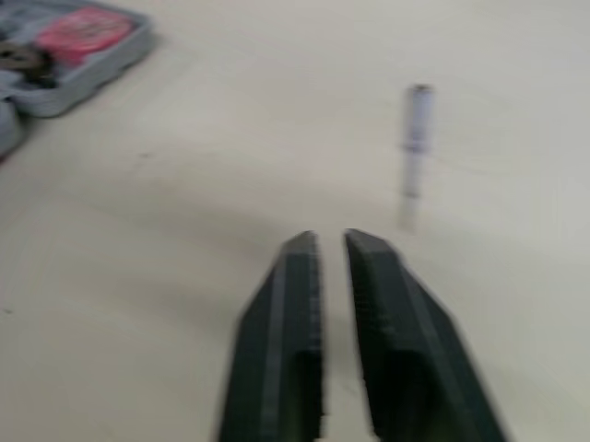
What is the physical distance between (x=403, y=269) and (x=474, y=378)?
2.3 centimetres

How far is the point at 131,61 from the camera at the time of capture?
0.262 metres

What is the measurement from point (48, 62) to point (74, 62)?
0.64 inches

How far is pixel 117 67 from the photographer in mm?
254

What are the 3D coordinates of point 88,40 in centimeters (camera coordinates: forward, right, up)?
(25.0, -14.6, 12.8)

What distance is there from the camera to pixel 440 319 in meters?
0.066

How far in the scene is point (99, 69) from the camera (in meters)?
0.244

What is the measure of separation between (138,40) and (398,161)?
211 mm

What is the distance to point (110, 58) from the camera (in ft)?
0.816

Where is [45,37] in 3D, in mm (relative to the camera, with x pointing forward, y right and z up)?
(249, -175, 130)

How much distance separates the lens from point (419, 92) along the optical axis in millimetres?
250

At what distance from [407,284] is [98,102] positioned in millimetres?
239

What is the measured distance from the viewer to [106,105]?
23.2 centimetres

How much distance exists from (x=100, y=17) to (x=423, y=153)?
25.7 centimetres

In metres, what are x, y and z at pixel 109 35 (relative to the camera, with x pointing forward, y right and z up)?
(0.254, -0.133, 0.134)

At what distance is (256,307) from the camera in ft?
0.224

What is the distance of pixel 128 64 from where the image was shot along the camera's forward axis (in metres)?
0.259
